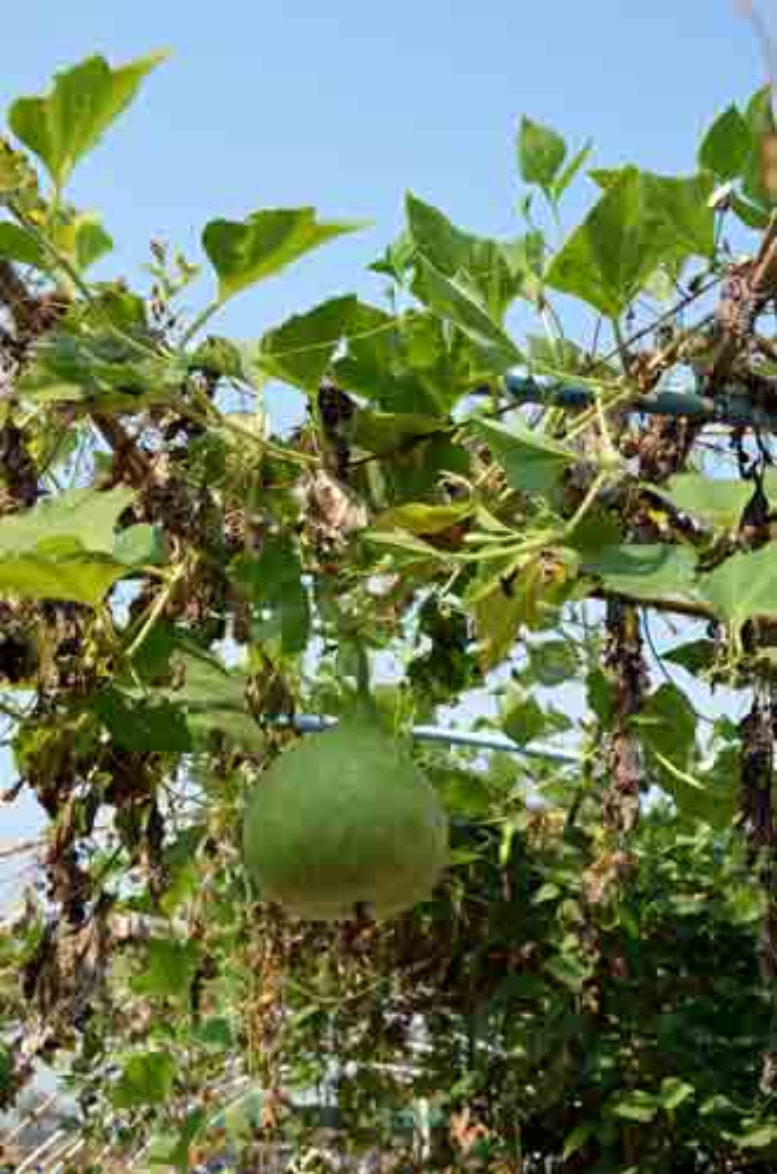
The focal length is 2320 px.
Q1. Can I get the width of the green gourd?
A1. 0.18 m

Q2. Guess how far the green gourd is from the lens.
A2. 2.06 m

